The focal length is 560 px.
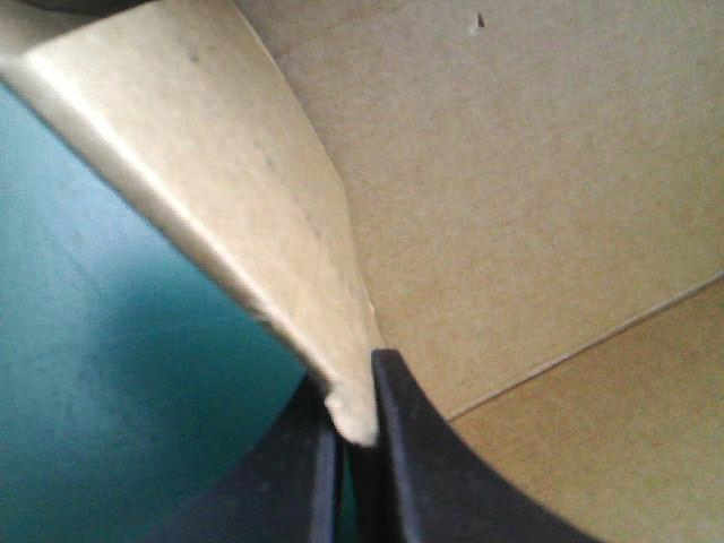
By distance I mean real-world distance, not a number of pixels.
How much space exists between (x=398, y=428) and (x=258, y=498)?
0.084 ft

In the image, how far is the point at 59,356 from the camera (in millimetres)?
210

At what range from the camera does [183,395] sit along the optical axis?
8.77 inches

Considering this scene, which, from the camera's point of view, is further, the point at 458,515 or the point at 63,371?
the point at 63,371

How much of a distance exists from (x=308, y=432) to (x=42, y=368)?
0.166 metres

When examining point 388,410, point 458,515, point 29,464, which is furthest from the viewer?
point 29,464

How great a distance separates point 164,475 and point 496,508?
18.2cm

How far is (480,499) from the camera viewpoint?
0.066m

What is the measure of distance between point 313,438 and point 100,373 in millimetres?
162

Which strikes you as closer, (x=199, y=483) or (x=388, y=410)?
(x=388, y=410)

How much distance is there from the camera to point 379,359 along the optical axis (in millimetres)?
110

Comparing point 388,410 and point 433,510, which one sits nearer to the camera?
point 433,510

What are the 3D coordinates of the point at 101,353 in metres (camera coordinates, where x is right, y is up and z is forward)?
(-0.098, -0.042, 0.216)

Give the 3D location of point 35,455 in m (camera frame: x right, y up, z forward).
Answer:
(-0.113, -0.075, 0.199)

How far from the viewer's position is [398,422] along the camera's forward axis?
0.086 metres

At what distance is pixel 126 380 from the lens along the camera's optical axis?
217 millimetres

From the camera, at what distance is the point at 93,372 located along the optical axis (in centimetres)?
21.3

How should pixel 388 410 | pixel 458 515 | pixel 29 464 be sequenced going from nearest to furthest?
pixel 458 515 → pixel 388 410 → pixel 29 464

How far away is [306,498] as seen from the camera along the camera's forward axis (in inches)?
2.61

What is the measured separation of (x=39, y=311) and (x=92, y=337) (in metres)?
0.021

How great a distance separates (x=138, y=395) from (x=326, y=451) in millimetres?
163

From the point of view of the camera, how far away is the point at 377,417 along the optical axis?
9.3cm

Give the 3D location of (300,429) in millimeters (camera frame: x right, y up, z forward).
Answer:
(-9, -28, 84)
